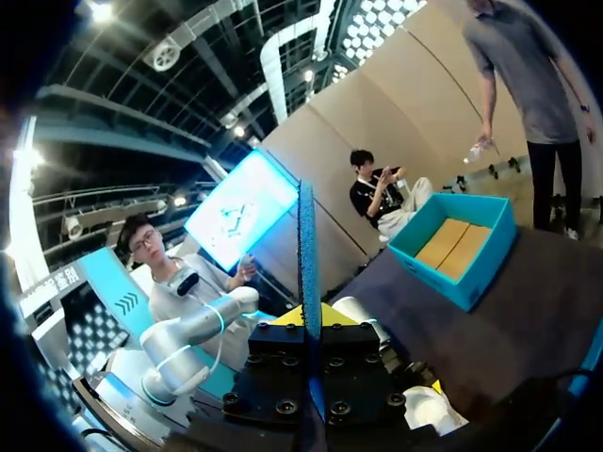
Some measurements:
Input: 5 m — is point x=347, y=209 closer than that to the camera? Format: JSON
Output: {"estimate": true}
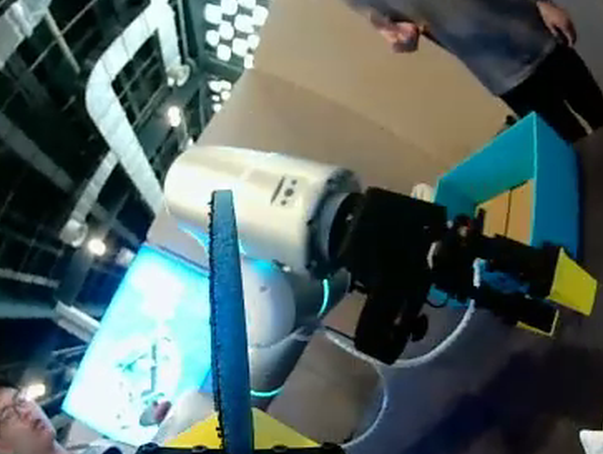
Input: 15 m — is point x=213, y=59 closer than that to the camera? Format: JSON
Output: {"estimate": true}
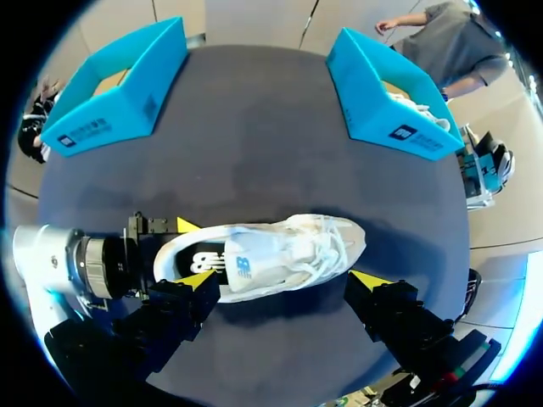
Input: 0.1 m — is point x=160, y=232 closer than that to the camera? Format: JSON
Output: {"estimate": false}
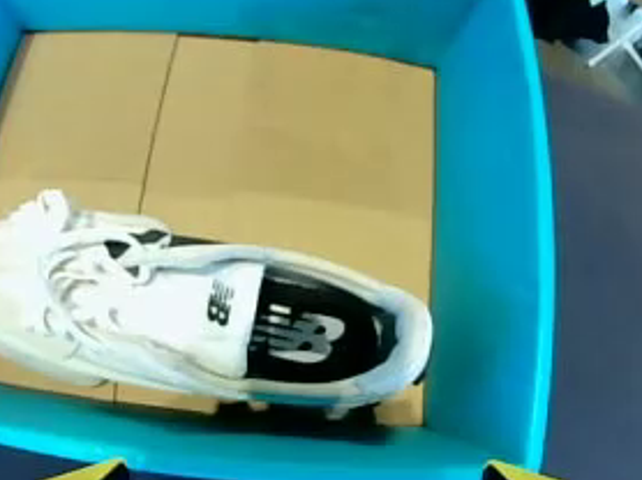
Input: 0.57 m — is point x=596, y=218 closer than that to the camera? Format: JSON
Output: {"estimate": true}
